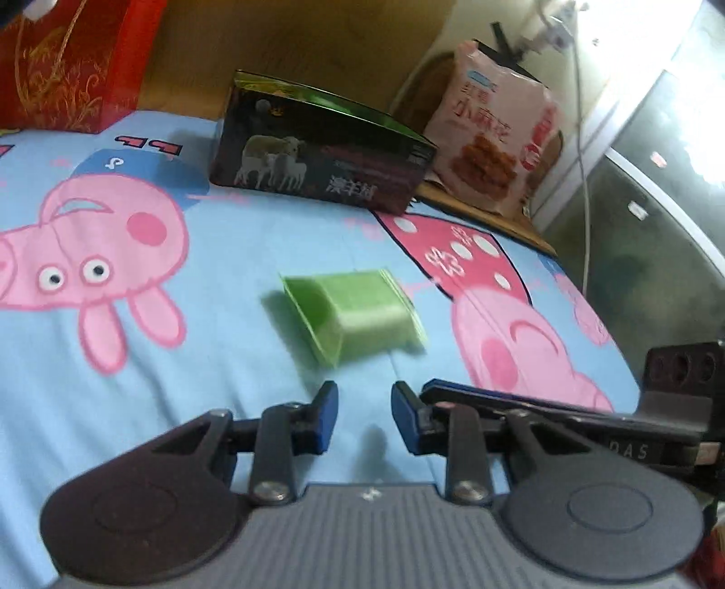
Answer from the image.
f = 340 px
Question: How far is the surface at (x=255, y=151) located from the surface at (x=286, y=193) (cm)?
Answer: Best guess: 4.9 centimeters.

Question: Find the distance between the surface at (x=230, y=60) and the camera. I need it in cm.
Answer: 30.8 centimeters or so.

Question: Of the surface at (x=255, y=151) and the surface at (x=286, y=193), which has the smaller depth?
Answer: The nearer one is the surface at (x=255, y=151).

